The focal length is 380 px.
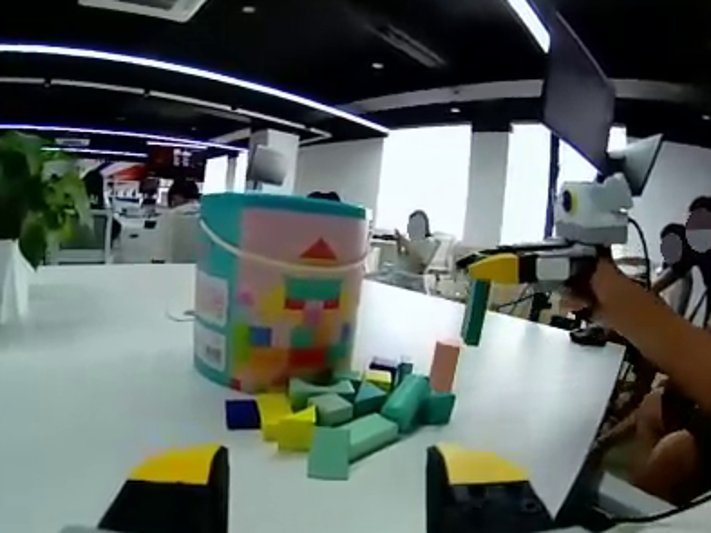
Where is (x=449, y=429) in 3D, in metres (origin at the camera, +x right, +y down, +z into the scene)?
(0.095, 0.158, 0.343)

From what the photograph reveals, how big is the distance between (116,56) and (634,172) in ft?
14.434

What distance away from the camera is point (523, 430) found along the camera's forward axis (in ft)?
1.125

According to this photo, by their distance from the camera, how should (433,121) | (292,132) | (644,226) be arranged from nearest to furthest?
(644,226) < (433,121) < (292,132)

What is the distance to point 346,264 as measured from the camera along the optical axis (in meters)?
0.385

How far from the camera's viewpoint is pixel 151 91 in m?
4.540

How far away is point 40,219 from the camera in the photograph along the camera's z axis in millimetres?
383

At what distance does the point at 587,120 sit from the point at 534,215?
393.3cm

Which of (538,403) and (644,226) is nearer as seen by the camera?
(538,403)

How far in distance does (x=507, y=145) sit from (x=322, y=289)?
5.186m

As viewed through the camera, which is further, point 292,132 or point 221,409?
point 292,132

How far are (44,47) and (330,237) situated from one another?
13.738 feet

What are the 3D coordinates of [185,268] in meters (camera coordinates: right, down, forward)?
(-0.517, 0.002, 1.084)

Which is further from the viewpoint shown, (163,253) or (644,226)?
(644,226)

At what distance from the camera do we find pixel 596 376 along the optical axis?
1.671 ft

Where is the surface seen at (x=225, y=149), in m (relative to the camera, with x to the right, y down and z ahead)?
(-2.169, -2.020, 5.999)

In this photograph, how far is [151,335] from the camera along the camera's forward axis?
1.586 feet

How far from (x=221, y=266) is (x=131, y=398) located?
0.161 metres

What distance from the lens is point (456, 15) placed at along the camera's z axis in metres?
2.802

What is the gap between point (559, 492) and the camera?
236 millimetres

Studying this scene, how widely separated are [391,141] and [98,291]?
5.825m

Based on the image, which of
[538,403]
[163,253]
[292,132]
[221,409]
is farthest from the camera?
[292,132]

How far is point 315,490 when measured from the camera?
23.2 cm
